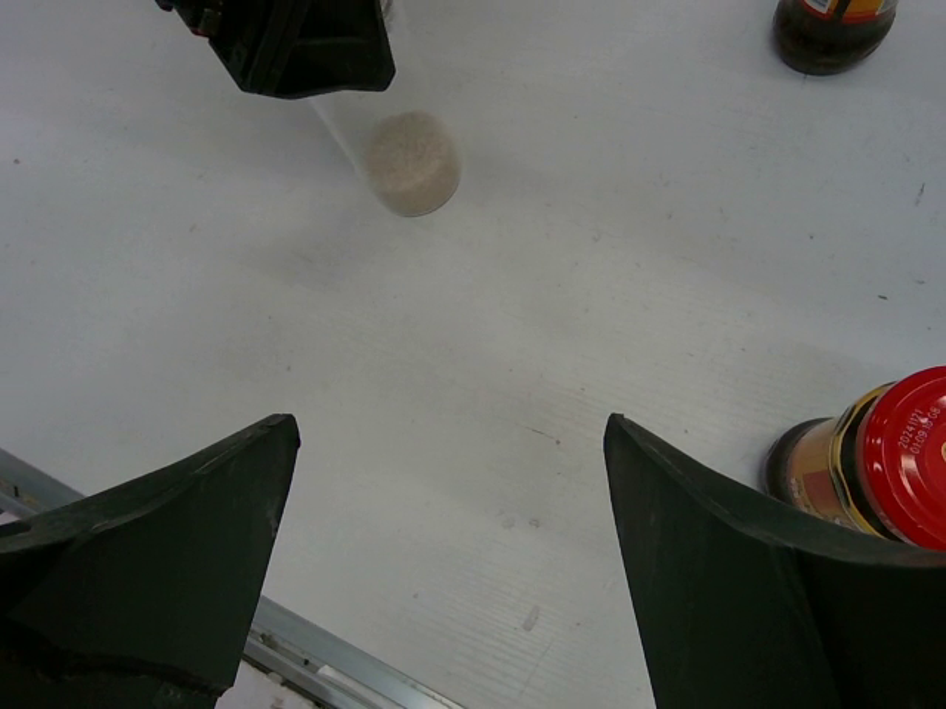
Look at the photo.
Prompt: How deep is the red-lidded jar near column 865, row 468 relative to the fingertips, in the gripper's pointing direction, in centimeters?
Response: 1.1 centimeters

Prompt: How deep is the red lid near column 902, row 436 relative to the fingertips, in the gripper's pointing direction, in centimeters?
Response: 1.8 centimeters

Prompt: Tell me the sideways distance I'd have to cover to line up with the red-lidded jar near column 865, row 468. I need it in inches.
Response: right: 5.3 inches

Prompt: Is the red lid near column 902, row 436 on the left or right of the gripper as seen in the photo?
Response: right

